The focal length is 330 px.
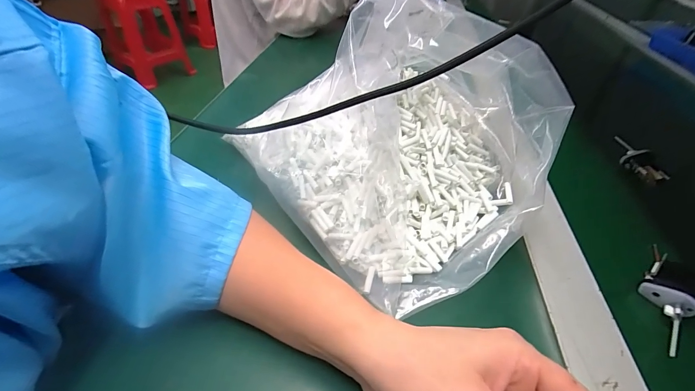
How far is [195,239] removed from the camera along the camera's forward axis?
8.18 inches

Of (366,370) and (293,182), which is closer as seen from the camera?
(366,370)

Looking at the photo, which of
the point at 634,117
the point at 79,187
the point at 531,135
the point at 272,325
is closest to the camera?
the point at 79,187

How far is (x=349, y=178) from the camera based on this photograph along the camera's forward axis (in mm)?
291

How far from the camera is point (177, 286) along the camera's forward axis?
0.207m

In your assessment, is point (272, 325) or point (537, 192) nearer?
point (272, 325)

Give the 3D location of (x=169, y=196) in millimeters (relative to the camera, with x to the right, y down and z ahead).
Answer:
(-113, 1, 210)

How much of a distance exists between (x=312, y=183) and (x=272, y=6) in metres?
0.564

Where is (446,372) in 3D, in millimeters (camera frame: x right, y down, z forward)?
(47, 83, 155)

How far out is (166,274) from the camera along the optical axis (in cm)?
20.6

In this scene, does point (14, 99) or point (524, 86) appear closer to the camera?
point (14, 99)

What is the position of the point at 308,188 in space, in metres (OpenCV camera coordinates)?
(-0.035, -0.006, 0.292)

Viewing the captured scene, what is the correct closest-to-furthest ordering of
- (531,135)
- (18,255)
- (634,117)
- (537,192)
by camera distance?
(18,255), (537,192), (531,135), (634,117)

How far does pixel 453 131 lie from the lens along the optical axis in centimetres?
33.8

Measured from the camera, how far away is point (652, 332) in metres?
0.272

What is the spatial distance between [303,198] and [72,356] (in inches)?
7.33

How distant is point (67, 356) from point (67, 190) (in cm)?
11.6

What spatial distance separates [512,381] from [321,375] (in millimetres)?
130

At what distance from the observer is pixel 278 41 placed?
2.312 ft

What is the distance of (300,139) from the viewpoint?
1.080 feet

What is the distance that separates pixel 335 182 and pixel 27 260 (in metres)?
0.196

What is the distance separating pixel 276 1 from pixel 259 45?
14.5 cm

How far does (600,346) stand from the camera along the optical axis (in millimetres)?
239
